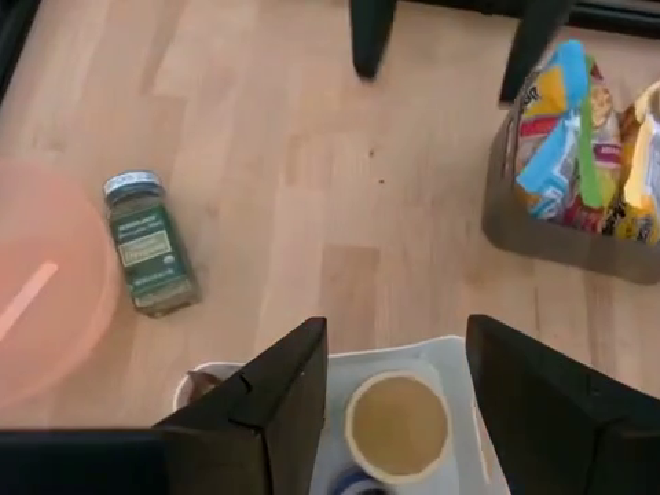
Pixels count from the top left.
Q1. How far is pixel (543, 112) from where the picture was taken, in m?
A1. 0.313 m

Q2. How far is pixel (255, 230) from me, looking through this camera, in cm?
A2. 38.6 cm

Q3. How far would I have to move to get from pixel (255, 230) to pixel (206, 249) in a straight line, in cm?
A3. 4.3 cm

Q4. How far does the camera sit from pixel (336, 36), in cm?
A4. 45.2 cm

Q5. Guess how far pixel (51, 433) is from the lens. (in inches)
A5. 1.4 in

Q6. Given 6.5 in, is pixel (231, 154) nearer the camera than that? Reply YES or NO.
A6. NO

